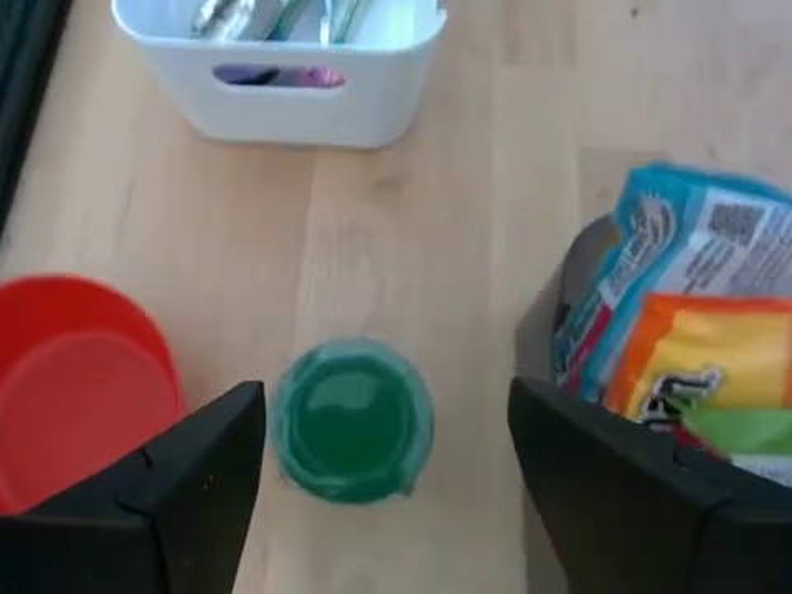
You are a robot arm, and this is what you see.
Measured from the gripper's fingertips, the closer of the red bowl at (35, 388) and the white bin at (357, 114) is the white bin.
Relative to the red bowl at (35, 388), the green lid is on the right in the image.
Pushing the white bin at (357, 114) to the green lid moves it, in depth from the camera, closer
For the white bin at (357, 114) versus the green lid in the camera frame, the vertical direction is up.
